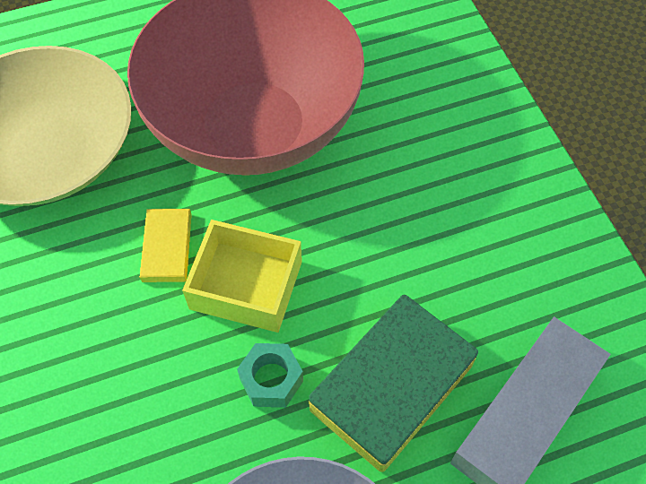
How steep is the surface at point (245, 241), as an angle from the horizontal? about 90 deg
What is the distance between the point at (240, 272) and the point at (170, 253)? about 53mm
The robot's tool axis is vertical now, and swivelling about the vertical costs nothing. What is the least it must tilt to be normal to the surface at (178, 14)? about 78 deg
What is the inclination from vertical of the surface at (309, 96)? about 53 deg
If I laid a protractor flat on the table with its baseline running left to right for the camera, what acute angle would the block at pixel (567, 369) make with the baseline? about 51 deg
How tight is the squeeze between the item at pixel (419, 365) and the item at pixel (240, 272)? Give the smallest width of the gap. about 54mm
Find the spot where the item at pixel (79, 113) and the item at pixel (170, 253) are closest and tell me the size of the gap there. about 43mm
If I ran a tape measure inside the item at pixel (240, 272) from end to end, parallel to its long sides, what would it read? about 61mm
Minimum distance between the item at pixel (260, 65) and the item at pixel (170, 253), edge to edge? about 35mm
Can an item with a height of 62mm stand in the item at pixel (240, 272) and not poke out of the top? no
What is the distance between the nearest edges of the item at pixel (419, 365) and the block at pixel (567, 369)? about 26mm
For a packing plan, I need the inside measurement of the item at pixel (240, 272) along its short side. about 53mm
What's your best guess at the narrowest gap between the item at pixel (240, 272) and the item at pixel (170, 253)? about 10mm
